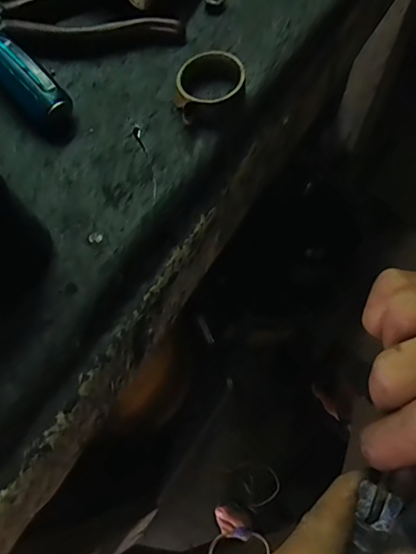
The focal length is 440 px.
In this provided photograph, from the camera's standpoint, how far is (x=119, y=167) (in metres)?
0.280

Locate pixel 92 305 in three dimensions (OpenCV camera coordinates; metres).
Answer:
(-0.065, 0.016, 0.253)

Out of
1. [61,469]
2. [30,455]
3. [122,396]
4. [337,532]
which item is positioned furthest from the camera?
[122,396]

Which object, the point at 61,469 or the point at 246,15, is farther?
the point at 246,15

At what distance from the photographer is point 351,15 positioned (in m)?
0.350

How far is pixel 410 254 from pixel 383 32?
30.5 centimetres

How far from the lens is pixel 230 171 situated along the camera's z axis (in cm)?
30.2

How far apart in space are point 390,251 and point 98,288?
56.5 centimetres

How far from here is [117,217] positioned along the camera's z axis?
10.47 inches

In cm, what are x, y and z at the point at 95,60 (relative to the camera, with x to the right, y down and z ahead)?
(-7.9, -15.3, 31.4)

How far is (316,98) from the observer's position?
1.203 feet

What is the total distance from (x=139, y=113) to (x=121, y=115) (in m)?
0.012

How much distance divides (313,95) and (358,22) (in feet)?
0.263

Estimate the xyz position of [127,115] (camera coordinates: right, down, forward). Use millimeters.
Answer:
(-53, -107, 294)

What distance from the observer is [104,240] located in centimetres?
26.1

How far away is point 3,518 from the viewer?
24.1 centimetres

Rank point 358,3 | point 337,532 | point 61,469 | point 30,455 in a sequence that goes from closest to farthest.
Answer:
point 337,532, point 30,455, point 61,469, point 358,3

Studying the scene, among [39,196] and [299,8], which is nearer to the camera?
[39,196]

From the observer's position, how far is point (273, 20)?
31.4cm

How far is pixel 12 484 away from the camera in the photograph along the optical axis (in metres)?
0.241

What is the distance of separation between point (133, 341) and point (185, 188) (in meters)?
0.101

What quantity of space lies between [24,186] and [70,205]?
0.034 meters

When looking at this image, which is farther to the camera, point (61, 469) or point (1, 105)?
point (1, 105)
